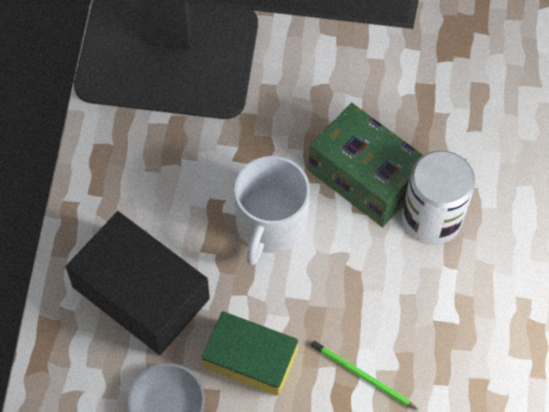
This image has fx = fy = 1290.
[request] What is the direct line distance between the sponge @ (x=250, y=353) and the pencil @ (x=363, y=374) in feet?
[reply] 0.4 feet
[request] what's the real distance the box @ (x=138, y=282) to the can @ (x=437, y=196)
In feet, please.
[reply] 1.2 feet
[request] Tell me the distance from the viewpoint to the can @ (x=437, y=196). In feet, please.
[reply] 4.8 feet
